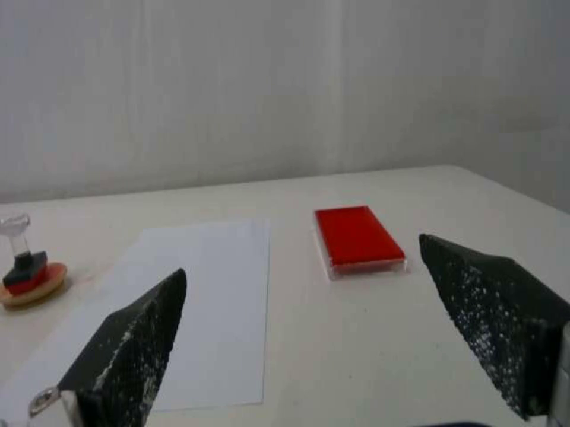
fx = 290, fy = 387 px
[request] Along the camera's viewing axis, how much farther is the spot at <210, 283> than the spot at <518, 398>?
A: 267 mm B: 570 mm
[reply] A
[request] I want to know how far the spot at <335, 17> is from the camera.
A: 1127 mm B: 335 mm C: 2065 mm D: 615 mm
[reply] D
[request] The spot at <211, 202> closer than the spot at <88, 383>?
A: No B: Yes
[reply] A
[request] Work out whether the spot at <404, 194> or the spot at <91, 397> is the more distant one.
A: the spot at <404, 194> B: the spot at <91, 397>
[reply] A
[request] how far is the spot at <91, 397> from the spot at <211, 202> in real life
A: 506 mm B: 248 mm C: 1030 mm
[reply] A
